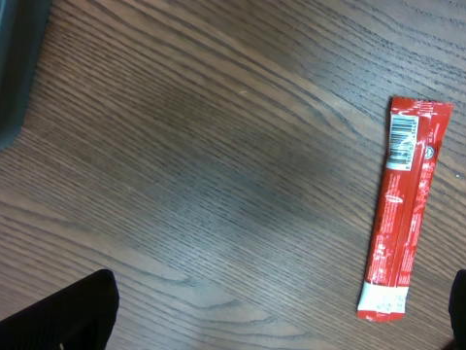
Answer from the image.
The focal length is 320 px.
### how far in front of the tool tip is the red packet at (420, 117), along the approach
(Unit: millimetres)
Looks like 112 mm.

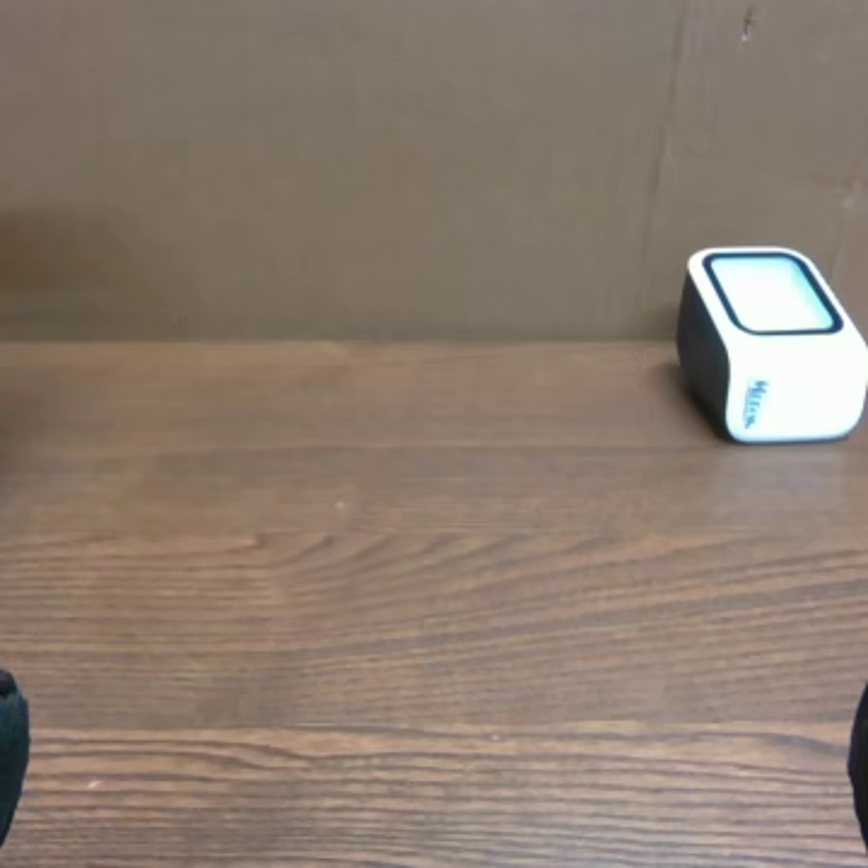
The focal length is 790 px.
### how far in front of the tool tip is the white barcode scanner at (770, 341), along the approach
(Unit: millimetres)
Looks like 363 mm.

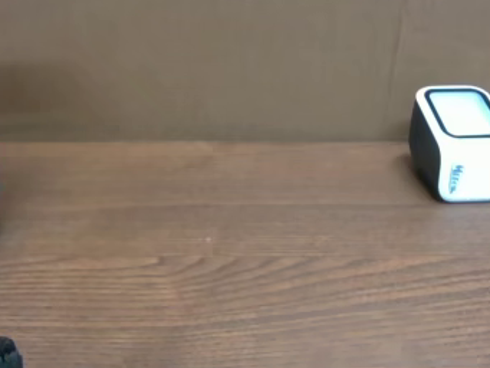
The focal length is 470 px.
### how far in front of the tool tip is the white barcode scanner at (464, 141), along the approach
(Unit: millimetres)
Looks like 363 mm.

